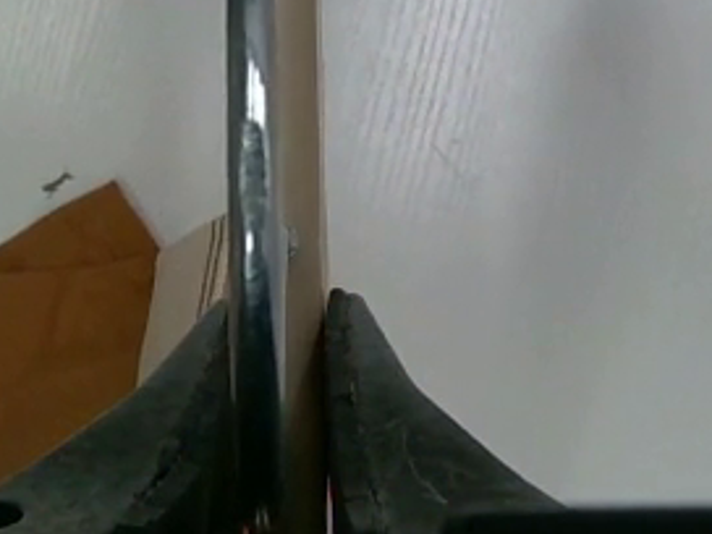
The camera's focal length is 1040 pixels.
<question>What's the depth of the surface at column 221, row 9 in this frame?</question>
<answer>0.393 meters.</answer>
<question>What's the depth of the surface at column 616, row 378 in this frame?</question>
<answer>0.406 meters.</answer>
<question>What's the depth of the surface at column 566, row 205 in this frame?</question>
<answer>0.403 meters.</answer>
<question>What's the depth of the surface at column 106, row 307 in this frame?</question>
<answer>0.387 meters.</answer>
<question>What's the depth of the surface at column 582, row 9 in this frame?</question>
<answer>0.402 meters.</answer>
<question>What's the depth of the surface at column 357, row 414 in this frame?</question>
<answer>0.099 meters.</answer>
